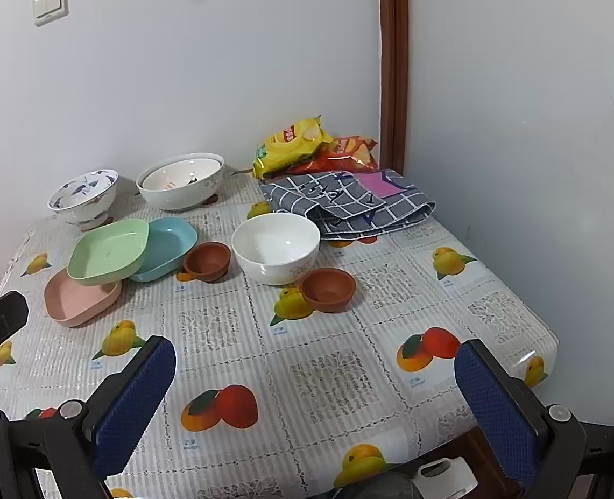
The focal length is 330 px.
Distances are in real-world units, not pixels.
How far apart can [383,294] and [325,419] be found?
0.193m

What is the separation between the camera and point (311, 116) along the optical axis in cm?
78.4

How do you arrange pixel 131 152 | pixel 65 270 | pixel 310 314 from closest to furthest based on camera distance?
pixel 310 314 → pixel 65 270 → pixel 131 152

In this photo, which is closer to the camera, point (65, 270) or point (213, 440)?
point (213, 440)

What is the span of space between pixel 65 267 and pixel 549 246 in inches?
34.22

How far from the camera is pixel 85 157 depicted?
2.134ft

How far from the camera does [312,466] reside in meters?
0.262

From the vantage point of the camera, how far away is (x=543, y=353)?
333 mm

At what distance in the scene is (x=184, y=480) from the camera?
0.245m

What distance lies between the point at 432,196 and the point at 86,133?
859mm

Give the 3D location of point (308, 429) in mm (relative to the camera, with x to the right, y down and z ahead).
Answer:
(0, 178, 293)

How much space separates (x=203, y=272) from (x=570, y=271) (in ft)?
1.917

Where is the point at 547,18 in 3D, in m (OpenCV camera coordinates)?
(0.363, -0.351, 0.309)

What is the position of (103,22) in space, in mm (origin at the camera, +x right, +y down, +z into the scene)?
(-454, -494, 497)

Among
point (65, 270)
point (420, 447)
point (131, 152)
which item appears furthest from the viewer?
point (131, 152)

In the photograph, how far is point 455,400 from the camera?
303mm

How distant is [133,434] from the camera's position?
0.240 feet

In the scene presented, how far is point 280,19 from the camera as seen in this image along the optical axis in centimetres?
62.5

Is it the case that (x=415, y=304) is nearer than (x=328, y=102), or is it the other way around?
(x=415, y=304)

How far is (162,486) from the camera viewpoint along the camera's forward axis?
236 millimetres

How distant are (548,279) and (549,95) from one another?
310 mm

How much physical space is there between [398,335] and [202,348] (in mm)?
238

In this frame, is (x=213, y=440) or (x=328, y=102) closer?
(x=213, y=440)
